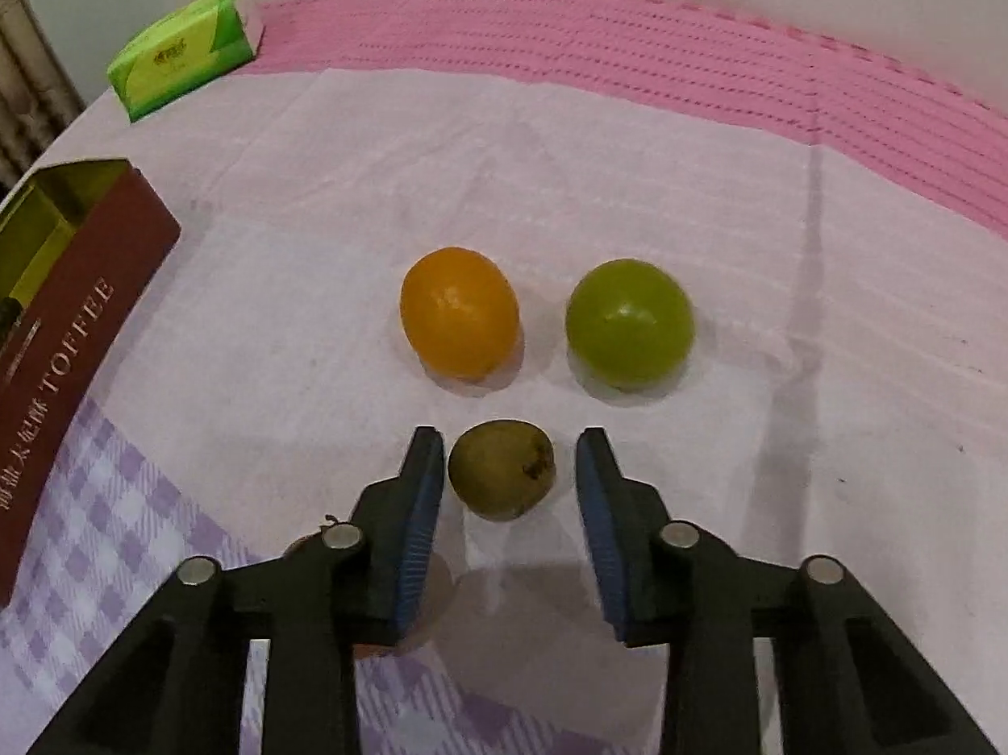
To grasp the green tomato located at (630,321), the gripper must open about 1.4 inches.
